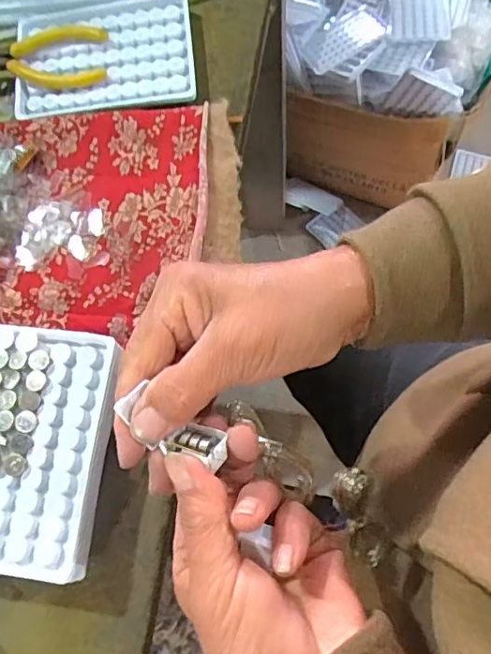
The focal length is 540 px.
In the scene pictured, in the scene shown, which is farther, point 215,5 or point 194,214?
point 215,5

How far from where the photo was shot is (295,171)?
1124 mm

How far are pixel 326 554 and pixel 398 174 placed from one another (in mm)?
843

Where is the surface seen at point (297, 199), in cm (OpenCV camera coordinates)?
(10.3, -25.4, 106.7)

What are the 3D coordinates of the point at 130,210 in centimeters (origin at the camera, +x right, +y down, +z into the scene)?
(-7.5, -7.6, 34.9)

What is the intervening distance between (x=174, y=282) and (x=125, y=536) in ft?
0.52

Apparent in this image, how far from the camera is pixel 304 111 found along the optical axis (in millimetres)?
901

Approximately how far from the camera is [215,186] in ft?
1.15

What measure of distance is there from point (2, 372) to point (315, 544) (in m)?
0.19

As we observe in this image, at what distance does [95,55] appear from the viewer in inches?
15.41

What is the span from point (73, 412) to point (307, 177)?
920mm

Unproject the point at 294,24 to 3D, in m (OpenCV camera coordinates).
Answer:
(0.078, -0.480, 0.852)

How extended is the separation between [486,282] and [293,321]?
0.311 feet

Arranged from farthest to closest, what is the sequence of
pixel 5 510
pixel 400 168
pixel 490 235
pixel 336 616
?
pixel 400 168
pixel 5 510
pixel 490 235
pixel 336 616

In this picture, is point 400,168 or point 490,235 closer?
point 490,235

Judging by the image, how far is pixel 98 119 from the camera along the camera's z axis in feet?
1.19

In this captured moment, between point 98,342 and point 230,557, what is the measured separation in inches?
5.83

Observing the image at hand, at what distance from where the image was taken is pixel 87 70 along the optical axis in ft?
1.27

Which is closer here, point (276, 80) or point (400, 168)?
point (276, 80)

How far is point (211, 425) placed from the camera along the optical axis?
24.1 cm

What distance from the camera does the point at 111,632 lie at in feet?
0.96

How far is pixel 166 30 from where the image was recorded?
0.39 m

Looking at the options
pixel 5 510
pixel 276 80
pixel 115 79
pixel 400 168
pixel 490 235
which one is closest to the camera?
pixel 490 235
